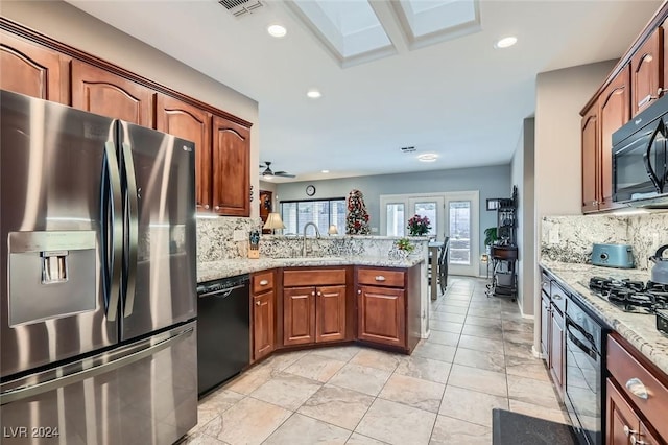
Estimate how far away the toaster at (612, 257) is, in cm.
244.8
